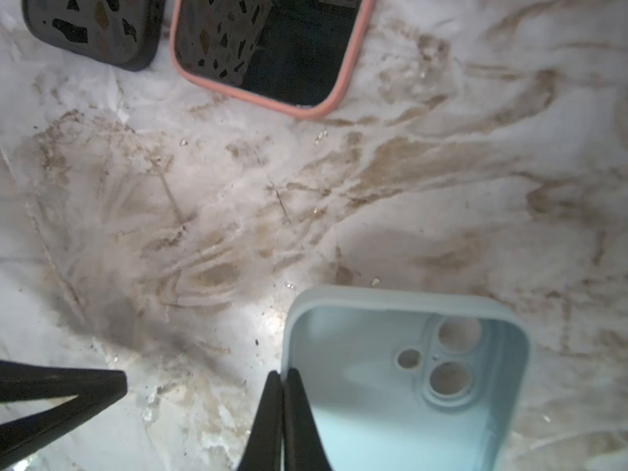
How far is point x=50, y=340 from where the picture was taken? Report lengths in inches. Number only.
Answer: 6.1
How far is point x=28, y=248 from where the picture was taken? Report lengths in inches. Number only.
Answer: 5.7
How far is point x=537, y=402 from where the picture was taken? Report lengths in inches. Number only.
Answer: 4.3
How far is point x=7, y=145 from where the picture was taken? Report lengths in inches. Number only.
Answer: 5.4
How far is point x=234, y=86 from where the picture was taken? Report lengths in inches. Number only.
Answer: 3.9
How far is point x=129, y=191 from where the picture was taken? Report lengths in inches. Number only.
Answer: 5.0
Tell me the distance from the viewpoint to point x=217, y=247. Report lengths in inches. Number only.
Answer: 4.8
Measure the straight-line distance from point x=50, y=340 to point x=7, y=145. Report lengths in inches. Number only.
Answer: 4.6
